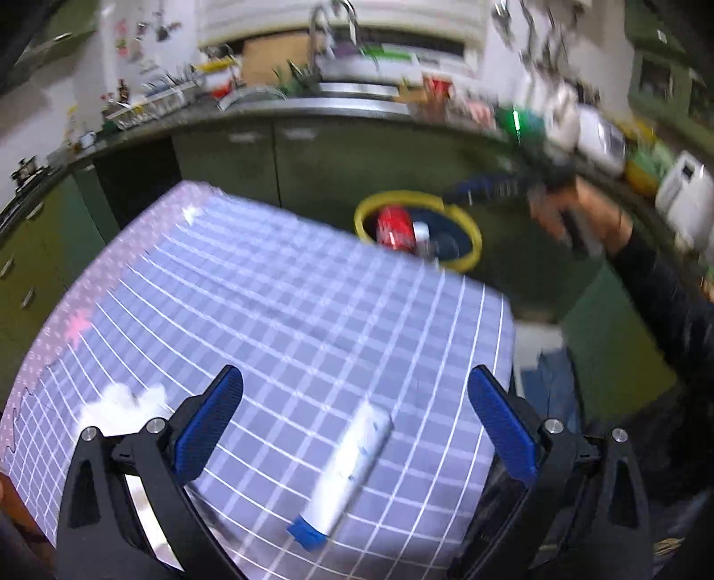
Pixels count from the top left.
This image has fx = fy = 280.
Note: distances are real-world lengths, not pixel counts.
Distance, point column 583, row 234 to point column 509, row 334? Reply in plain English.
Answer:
I get 6.5 in.
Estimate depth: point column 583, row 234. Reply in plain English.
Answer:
About 9.7 in.
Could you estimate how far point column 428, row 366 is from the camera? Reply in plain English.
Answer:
9.8 in from the camera.
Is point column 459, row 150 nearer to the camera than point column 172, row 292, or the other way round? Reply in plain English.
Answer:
Pretty sure it's point column 172, row 292.
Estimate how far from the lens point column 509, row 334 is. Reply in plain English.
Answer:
That's 10.8 in.
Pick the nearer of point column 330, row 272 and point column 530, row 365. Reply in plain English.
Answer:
Point column 330, row 272 is closer.
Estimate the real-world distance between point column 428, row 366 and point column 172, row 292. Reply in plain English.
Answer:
Somewhere around 12.2 in.
